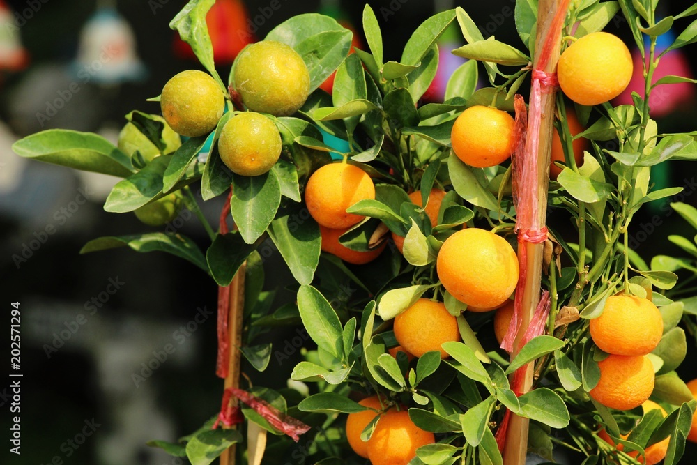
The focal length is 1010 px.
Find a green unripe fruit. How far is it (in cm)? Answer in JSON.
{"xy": [272, 78], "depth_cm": 47.7}
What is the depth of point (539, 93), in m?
0.45
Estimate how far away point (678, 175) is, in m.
0.78
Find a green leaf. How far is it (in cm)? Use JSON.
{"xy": [151, 245], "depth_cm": 55.5}
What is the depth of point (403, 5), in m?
0.80
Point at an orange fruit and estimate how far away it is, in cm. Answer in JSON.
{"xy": [477, 268], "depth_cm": 44.2}
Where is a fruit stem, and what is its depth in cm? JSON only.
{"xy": [198, 212], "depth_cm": 56.0}
